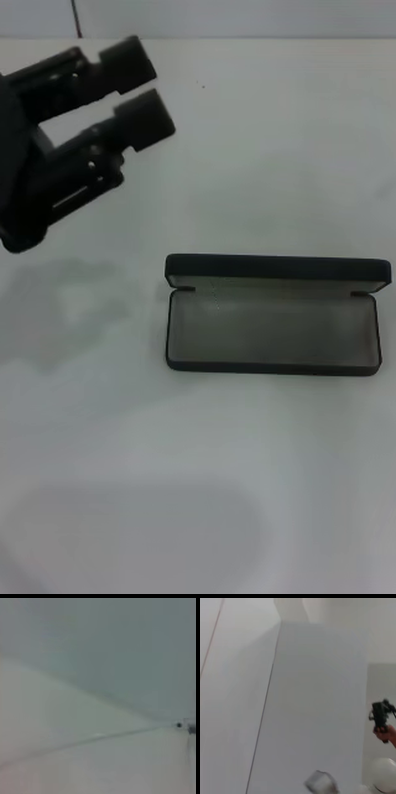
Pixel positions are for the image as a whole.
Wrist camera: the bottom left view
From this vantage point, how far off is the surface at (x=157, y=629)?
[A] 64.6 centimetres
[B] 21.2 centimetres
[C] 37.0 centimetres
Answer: [C] 37.0 centimetres
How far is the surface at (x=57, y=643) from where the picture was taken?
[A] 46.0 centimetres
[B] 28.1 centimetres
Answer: [A] 46.0 centimetres
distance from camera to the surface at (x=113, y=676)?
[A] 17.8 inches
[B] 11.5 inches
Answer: [A] 17.8 inches
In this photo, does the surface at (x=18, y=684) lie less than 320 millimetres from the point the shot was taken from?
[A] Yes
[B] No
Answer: [B] No
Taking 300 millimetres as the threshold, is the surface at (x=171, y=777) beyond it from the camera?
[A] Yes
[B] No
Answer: [A] Yes
